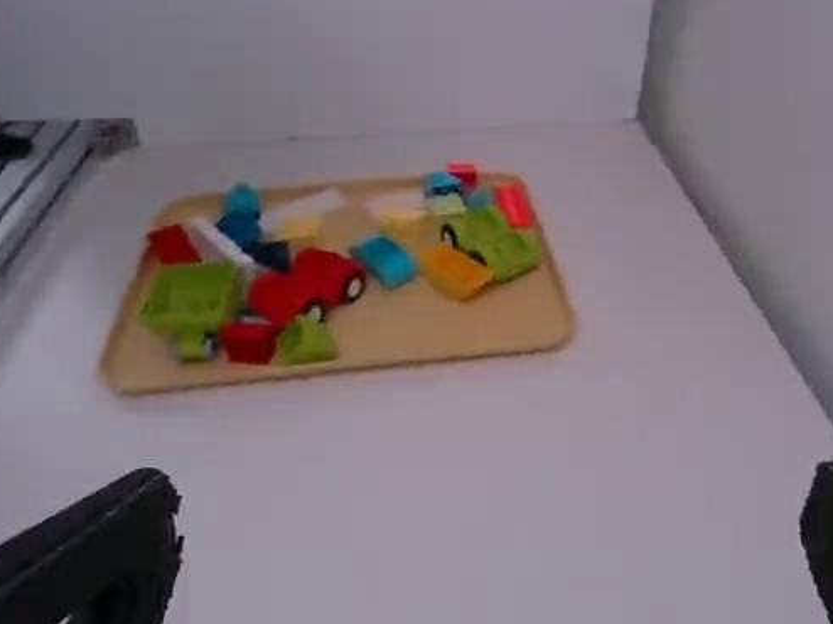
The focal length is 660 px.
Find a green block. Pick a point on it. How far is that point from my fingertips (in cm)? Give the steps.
Where the fingertips would meet: at (494, 503), depth ≈ 9.5 cm
Green block: at (306, 341), depth ≈ 50.6 cm
Forward = object depth - fingertip depth = 50.6 - 9.5 = 41.1 cm
Right of the fingertips ≈ -14.1 cm
Down from the fingertips ≈ 2.7 cm
Total distance = sqrt(forward^2 + right^2 + down^2) = sqrt(41.1^2 + (-14.1)^2 + 2.7^2) = 43.5 cm
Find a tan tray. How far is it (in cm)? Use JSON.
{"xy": [410, 324], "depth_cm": 55.9}
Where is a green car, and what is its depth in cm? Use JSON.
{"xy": [478, 231], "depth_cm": 62.3}
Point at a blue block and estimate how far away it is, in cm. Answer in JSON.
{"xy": [380, 253], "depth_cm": 60.0}
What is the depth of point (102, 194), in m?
0.719
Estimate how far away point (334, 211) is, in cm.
68.6
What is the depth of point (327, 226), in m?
0.665
